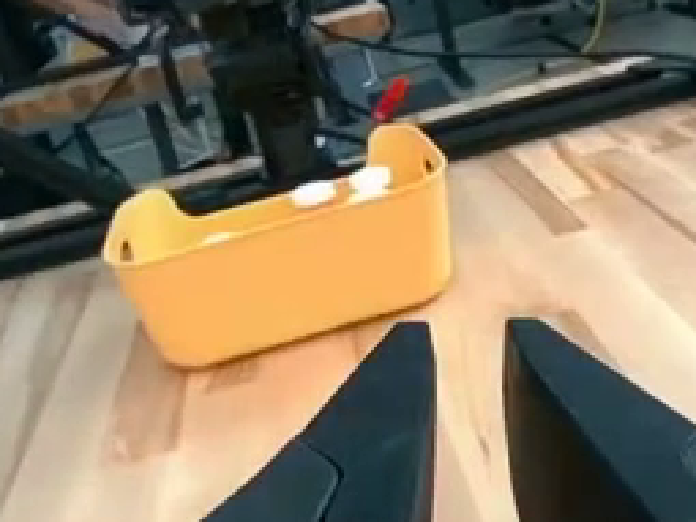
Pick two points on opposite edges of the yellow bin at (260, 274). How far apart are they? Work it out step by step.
Actual size: about 18.0 cm
Opposite edges: (127, 291), (446, 205)
Apparent size = sqrt((446 - 127)^2 + (291 - 205)^2) = 330 px
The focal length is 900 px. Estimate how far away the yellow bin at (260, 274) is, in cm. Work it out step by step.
Distance from the camera = focal length * actual size / apparent size = 900 * 18.0 / 330 = 49.1 cm
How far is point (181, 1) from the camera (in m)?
0.53
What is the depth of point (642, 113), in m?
0.77
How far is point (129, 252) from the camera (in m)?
0.53
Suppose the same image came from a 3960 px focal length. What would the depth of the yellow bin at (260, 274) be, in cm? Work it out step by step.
Distance from the camera = focal length * actual size / apparent size = 3960 * 18.0 / 330 = 216.0 cm
